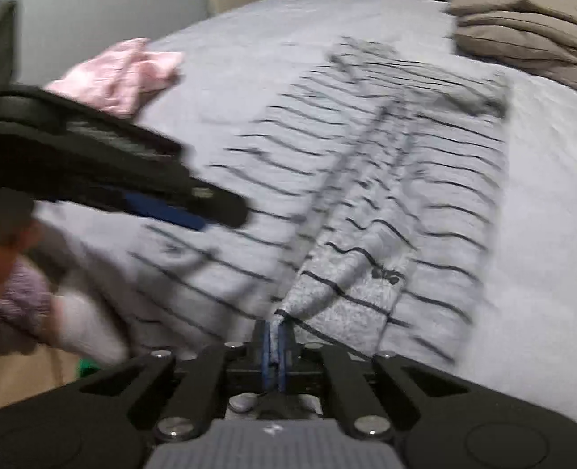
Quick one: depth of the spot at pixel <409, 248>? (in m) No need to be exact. About 0.23 m.
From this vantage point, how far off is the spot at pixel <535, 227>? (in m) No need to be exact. Around 0.22 m.
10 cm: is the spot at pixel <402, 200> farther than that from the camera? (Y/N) Y.
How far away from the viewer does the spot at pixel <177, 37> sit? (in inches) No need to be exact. Depth: 32 in.
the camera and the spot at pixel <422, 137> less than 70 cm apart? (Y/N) Y.
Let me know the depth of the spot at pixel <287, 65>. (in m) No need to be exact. Close to 0.50 m.
